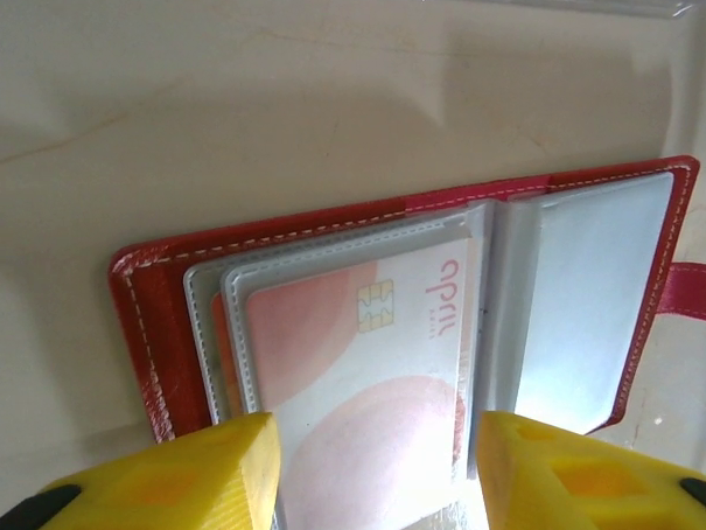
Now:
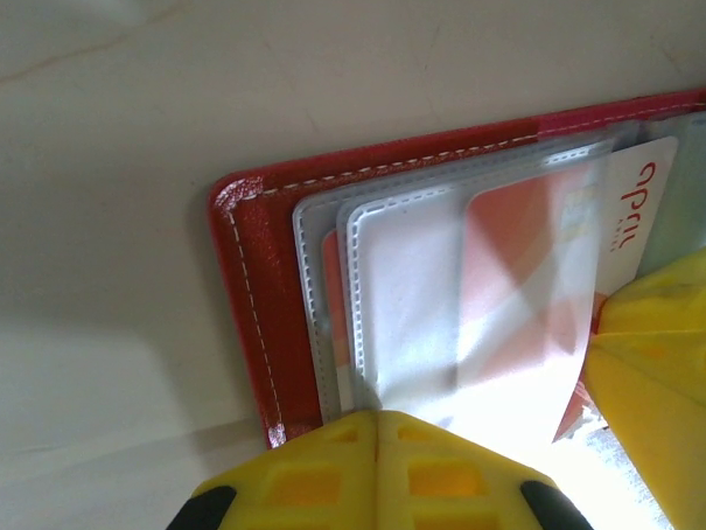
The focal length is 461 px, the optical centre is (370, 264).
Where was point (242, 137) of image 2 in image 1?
[155, 211]
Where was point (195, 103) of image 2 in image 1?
[113, 184]
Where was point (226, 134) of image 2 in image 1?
[141, 209]
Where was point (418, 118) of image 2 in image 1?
[314, 194]
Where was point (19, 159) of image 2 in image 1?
out of view
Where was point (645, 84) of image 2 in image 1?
[518, 164]
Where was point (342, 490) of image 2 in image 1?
on the gripper
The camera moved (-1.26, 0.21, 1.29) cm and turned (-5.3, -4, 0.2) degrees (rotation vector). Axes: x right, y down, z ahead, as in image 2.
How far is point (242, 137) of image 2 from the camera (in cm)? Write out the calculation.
Same point in image 1: (155, 211)
Lens distortion: small
Without the rotation = (155, 211) rotated by (5.3, 4, -0.2) degrees = (190, 170)
Shift in x = 190 − 242 = -52 px
Pixels from centre = 190 − 370 = -180 px
Depth = (focal length × move right − pixels from centre × move ahead) ÷ shift = (461 × (-1.26) − (-180) × 1.29) ÷ (-52) = (-580.86 − (-232.2)) ÷ (-52) = -348.66 ÷ (-52) = 6.7 cm
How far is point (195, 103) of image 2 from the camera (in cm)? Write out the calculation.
Same point in image 1: (113, 184)
Lens distortion: small
Without the rotation = (113, 184) rotated by (5.3, 4, -0.2) degrees = (149, 144)
Shift in x = 149 − 195 = -46 px
Pixels from centre = 149 − 370 = -221 px
Depth = (focal length × move right − pixels from centre × move ahead) ÷ shift = (461 × (-1.26) − (-221) × 1.29) ÷ (-46) = (-580.86 − (-285.09)) ÷ (-46) = -295.77 ÷ (-46) = 6.4 cm
